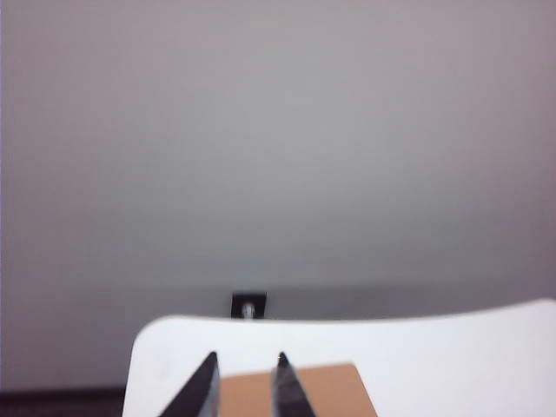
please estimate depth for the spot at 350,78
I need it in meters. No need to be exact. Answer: It's about 0.77m away.
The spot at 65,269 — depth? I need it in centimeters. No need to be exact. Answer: Approximately 88cm.
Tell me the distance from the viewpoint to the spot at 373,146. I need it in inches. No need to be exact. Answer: The depth is 33in.
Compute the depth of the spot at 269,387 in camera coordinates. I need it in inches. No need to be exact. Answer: The depth is 19in.
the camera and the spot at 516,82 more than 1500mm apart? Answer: no
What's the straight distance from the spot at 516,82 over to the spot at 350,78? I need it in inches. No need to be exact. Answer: 14in or so.
